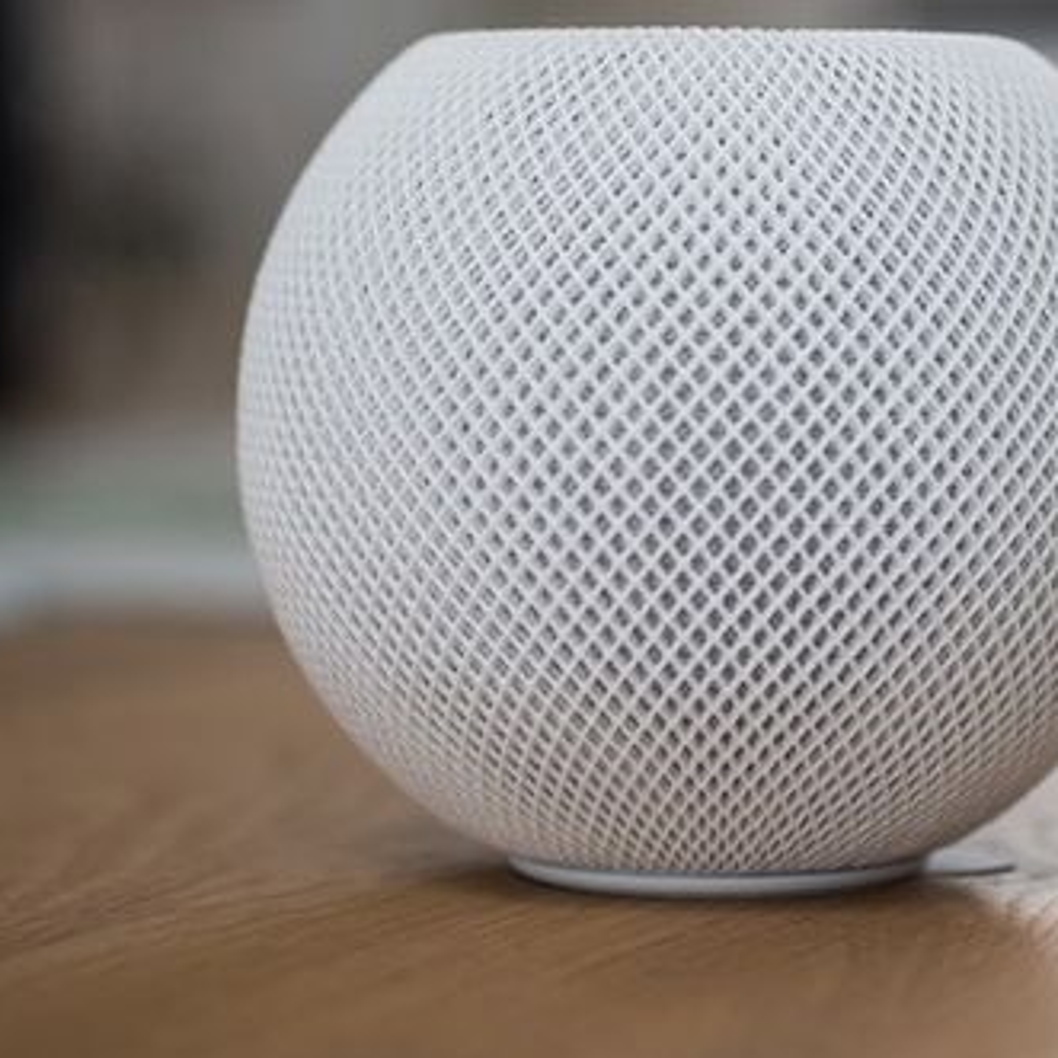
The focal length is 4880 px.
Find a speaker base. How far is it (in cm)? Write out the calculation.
Position in the image: (717, 883)
Edge pixels: (516, 874), (922, 871)
Apparent size = √((922 - 516)² + (874 - 871)²) = 406 px
Actual size ≈ 4.9 cm
Distance from the camera = focal length · actual size / apparent size = 4880 · 4.9 / 406 = 58.9 cm
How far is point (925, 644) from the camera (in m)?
0.57
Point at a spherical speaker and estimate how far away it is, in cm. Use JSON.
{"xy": [720, 445], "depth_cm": 56.5}
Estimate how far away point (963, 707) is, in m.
0.58
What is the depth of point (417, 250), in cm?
57.8
